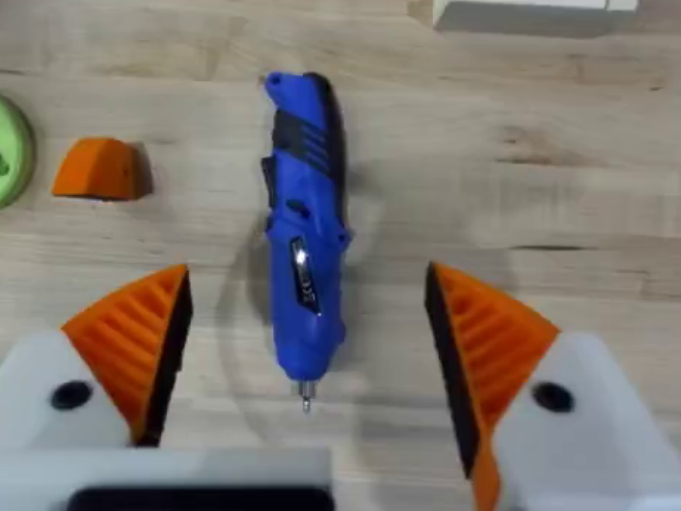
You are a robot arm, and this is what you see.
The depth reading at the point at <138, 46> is 0.37 m.
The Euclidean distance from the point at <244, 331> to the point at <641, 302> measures 0.28 m.
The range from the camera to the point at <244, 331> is 0.39 m.
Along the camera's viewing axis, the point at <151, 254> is 0.38 m out.
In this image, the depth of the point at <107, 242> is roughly 0.38 m.
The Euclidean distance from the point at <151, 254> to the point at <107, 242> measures 0.03 m.
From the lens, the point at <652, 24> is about 0.39 m away.
